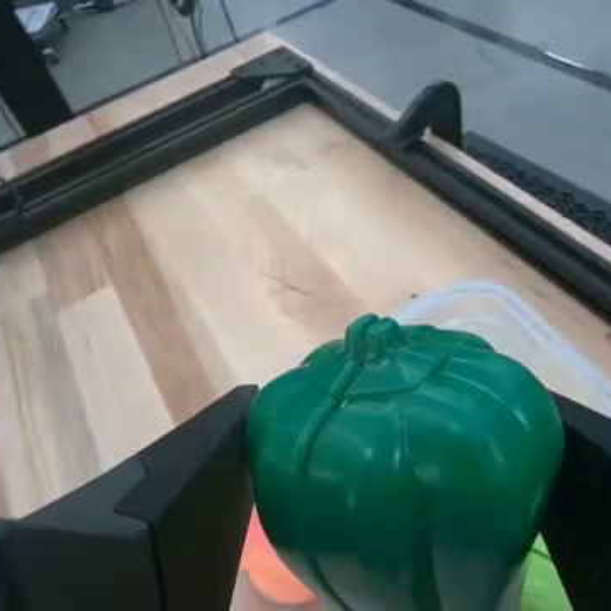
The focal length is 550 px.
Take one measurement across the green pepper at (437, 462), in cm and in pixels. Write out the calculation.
True size ≈ 4.5 cm
Endpoints: (250, 462), (560, 462)
Apparent size = 560 - 250 = 310 px
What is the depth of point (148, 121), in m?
0.510
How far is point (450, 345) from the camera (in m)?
0.087
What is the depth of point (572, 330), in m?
0.298
